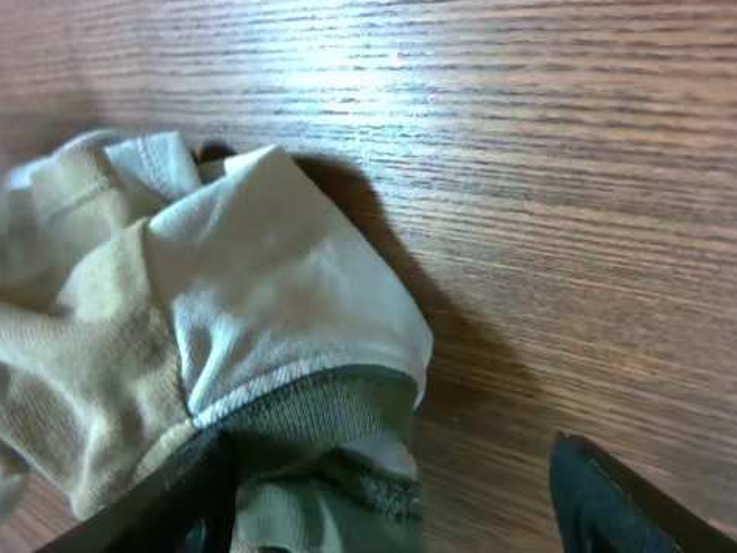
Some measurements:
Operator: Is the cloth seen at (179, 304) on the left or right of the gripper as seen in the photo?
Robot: left
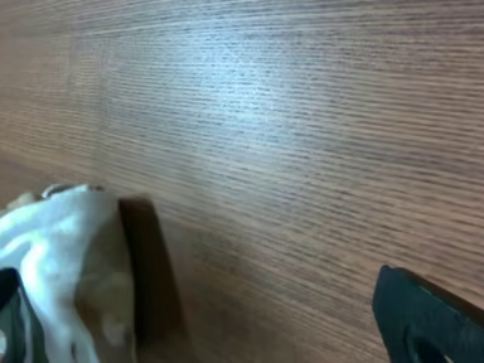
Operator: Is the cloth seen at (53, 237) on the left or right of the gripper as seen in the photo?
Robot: left
